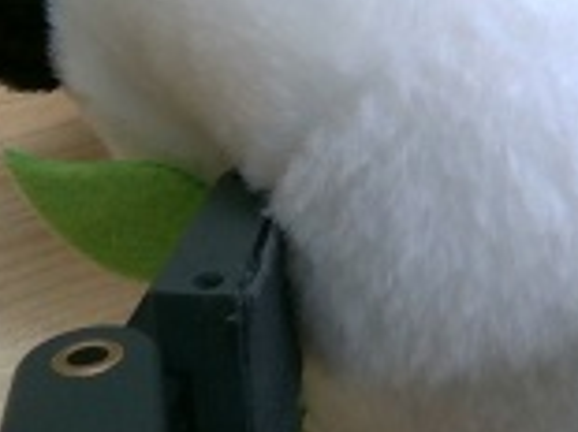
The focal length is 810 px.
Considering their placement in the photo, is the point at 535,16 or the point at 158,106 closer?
the point at 535,16

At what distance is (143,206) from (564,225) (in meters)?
0.059

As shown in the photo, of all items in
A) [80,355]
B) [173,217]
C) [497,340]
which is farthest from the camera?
[173,217]

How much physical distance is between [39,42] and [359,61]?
0.066 meters

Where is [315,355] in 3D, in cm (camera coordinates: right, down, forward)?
(0.3, 1.7, 9.7)

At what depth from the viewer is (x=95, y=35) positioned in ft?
0.392

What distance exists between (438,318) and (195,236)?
0.104 feet

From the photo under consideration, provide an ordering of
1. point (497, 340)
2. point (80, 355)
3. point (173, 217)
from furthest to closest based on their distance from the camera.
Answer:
point (173, 217)
point (497, 340)
point (80, 355)

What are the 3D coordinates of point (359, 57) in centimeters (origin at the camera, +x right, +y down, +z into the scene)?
(0.8, -1.8, 9.3)

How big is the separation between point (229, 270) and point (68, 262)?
0.080 m

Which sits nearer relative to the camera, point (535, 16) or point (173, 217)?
point (535, 16)

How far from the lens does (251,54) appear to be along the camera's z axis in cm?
9.9

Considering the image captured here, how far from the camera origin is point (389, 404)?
4.19 inches

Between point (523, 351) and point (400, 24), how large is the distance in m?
0.042

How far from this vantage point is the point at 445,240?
0.095 m

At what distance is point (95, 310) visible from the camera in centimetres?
14.9

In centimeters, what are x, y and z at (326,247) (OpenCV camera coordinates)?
(0.4, 0.3, 8.7)

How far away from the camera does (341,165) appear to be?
3.60 inches

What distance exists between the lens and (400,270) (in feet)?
0.321

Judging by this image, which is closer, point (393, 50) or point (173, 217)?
point (393, 50)

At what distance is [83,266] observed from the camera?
0.153m

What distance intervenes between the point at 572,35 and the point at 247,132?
0.125 ft

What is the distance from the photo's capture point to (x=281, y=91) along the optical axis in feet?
0.322
